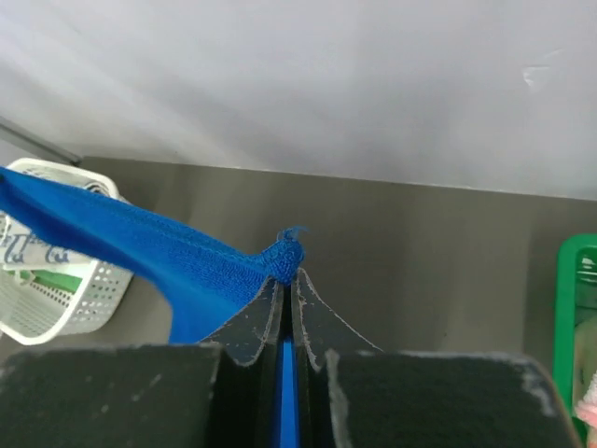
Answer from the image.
Depth to pixel (x=453, y=332), please. I need it in inches.
Pixel (x=453, y=332) sits about 13.4 inches away.

Which sits further from the lens, pixel (x=4, y=127) or pixel (x=488, y=105)?
The more distant is pixel (x=4, y=127).

Estimate the distance that separates pixel (x=4, y=127) and pixel (x=128, y=86). I need it in inches.
It comes to 16.3 inches.

distance camera pixel (x=331, y=176)
I need it in inches.
17.9 inches, roughly.

Please identify which of pixel (x=251, y=150) and pixel (x=474, y=35) is nearest the camera.
Closer: pixel (x=474, y=35)

Please tell me the depth of pixel (x=128, y=86) as seen from the camera. I need it in inches.
Looks like 14.9 inches.

Judging from the image, how far is pixel (x=453, y=332) from pixel (x=251, y=150)? I need it in inches.
About 11.9 inches apart.

